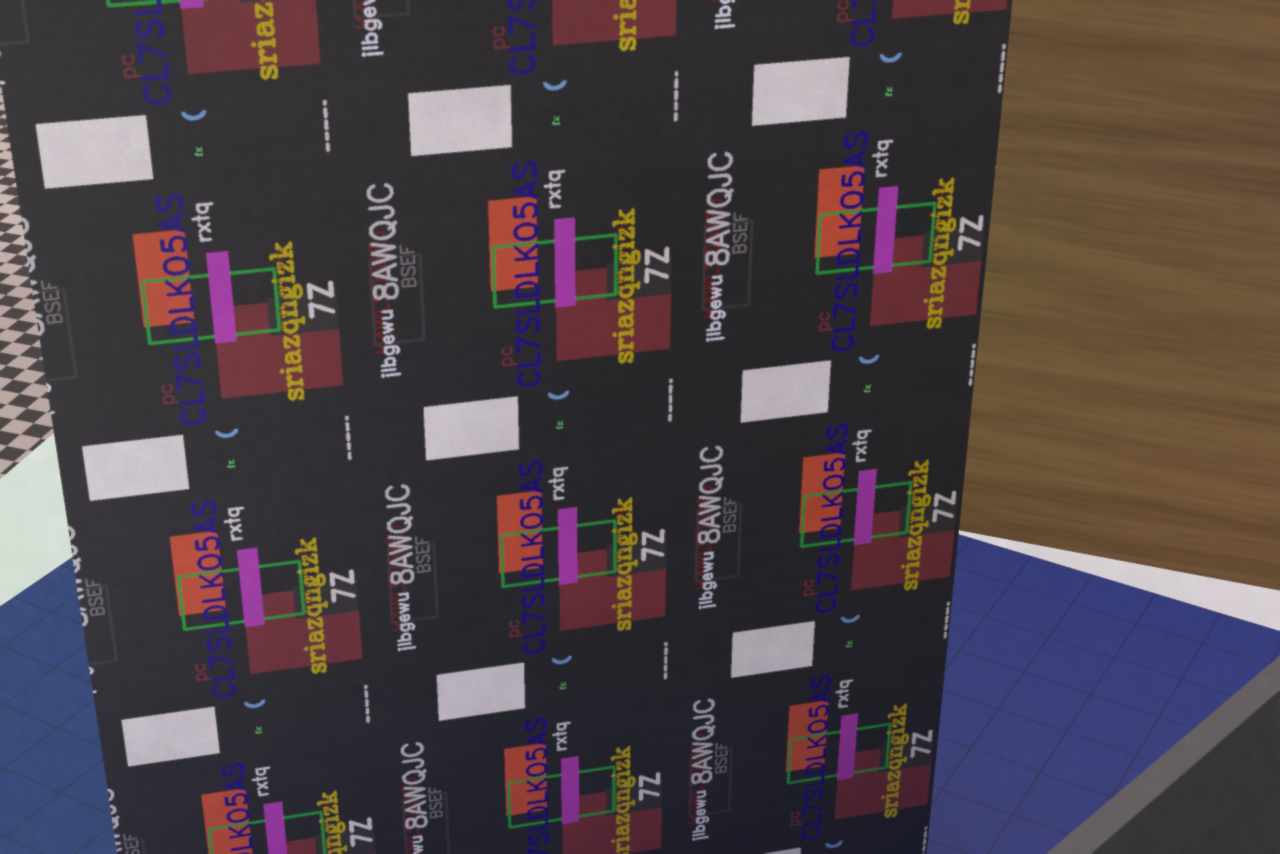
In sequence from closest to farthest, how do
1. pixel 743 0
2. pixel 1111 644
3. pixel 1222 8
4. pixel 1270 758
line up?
pixel 1270 758
pixel 743 0
pixel 1111 644
pixel 1222 8

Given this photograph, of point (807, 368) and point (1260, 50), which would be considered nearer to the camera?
point (807, 368)

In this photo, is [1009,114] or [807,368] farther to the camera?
[1009,114]

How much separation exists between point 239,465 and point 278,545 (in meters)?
0.022

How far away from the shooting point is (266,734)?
1.565 ft

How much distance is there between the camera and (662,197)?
0.435 meters

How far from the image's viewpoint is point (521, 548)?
0.469 meters

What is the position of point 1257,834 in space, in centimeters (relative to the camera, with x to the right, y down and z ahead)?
(11.3, 7.4, 38.7)

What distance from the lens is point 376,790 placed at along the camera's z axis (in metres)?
0.493

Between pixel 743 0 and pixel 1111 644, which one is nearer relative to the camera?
pixel 743 0

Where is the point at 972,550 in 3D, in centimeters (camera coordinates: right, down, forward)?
(11.2, 4.1, 71.3)

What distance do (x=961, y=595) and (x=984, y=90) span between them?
28.0cm

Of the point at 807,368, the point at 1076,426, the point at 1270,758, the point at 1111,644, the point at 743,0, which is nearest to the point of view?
the point at 1270,758

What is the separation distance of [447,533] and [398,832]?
0.083 metres

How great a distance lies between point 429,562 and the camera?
46.5 centimetres

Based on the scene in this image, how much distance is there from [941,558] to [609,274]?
0.116m

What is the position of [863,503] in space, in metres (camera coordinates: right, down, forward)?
(0.051, 0.018, 0.486)

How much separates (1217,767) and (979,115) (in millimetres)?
151

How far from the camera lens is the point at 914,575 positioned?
0.501 meters

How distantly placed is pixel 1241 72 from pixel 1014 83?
9.5cm

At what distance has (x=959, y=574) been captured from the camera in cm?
70.0

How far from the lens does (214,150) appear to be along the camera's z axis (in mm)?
406

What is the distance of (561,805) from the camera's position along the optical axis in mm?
509
